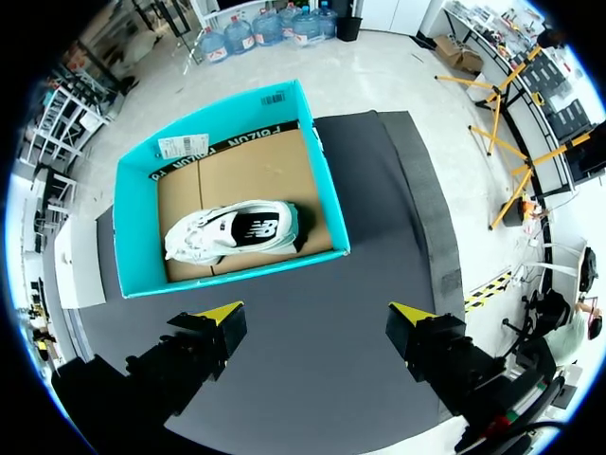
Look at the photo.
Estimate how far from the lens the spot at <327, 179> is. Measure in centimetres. 24.9 centimetres.
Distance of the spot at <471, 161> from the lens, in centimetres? That's 121.9 centimetres.
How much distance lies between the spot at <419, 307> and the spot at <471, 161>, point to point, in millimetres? Straight line: 1562 millimetres.
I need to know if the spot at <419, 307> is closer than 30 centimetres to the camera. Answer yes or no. no
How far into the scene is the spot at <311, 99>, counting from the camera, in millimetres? Around 1282 millimetres.
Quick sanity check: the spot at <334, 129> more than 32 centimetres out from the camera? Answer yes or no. yes
